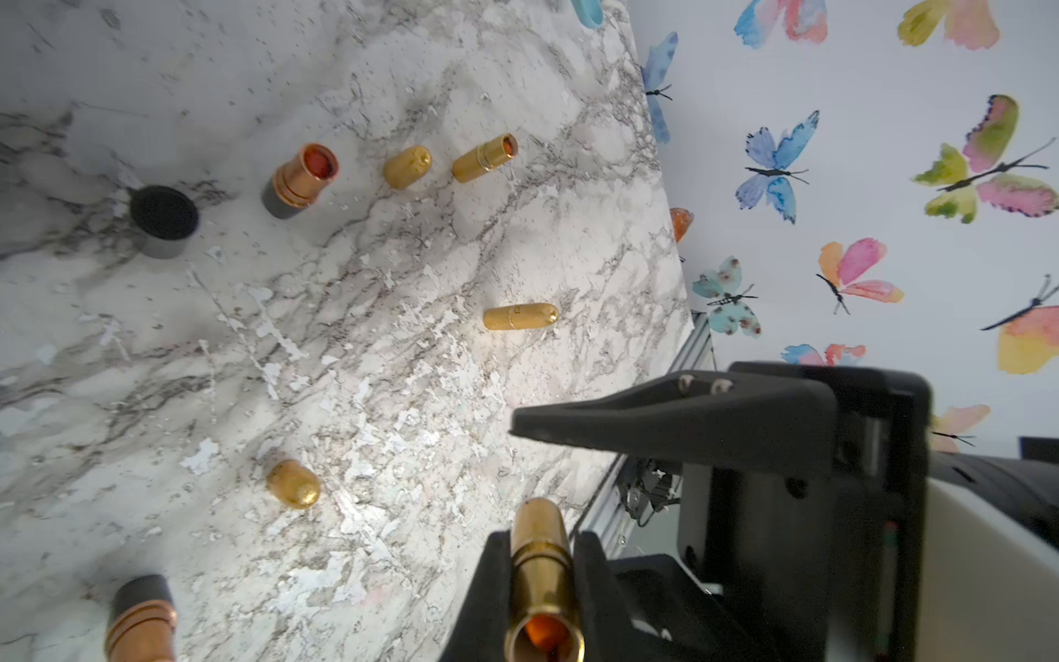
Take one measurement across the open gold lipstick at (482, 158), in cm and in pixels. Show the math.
True size: about 5.7 cm
Endpoints: (452, 173), (517, 143)
Size in pixels = sqrt((517 - 452)^2 + (173 - 143)^2) = 72 px
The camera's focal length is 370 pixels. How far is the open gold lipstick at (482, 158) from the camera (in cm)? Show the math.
Distance from the camera = focal length * true size / size in pixels = 370 * 5.7 / 72 = 29.3 cm
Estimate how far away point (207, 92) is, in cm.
18.7
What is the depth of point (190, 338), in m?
0.18
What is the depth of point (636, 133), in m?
0.53
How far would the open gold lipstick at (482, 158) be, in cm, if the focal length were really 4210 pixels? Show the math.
Distance from the camera = focal length * true size / size in pixels = 4210 * 5.7 / 72 = 333.3 cm
